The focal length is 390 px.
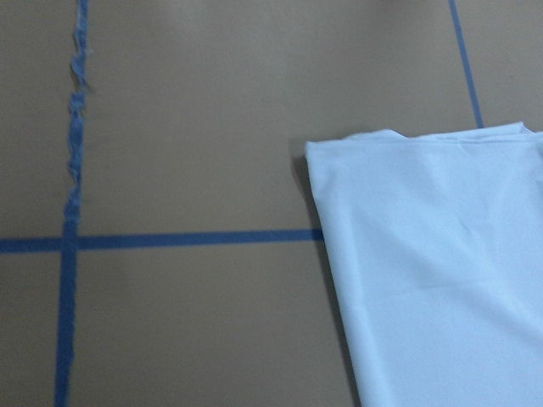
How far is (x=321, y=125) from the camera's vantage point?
357 millimetres

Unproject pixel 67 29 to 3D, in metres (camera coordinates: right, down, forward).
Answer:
(-0.153, -0.132, 0.294)

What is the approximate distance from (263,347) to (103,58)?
0.810ft

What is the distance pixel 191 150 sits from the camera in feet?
1.003

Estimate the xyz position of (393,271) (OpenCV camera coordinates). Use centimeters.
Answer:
(10.5, 5.7, 34.2)

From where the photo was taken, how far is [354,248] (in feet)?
1.078

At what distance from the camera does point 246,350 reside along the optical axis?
283 millimetres

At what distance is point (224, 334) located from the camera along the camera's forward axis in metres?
0.280

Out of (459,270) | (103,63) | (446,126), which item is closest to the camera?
(103,63)

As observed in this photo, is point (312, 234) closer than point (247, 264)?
No

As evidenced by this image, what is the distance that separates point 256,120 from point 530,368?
0.351 metres

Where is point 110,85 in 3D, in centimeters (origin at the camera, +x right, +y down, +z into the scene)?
(-12.1, -9.0, 29.5)

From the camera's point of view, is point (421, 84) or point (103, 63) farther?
point (421, 84)

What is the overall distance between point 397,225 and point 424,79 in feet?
0.568

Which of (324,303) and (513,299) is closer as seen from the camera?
(324,303)

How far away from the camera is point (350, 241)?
32.8 cm

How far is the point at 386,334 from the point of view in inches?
12.88

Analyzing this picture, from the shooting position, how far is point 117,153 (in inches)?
11.22

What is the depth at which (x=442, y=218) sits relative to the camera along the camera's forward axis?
37.9cm

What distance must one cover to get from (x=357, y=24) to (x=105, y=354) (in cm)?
37.4

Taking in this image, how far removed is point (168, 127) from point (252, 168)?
0.237 feet

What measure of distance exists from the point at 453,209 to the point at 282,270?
193mm

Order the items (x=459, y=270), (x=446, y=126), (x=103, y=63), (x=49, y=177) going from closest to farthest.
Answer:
(x=49, y=177) → (x=103, y=63) → (x=459, y=270) → (x=446, y=126)
